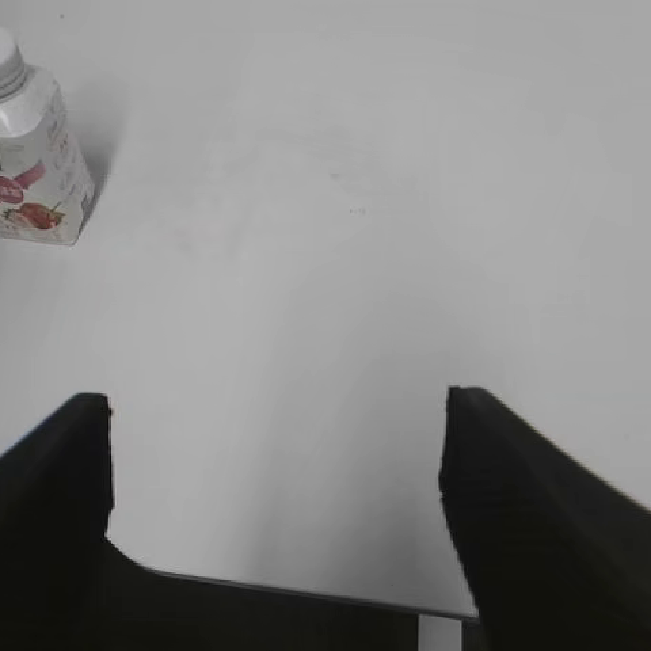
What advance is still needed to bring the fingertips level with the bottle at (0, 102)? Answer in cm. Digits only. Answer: 25.9
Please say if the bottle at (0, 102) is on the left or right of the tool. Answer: left
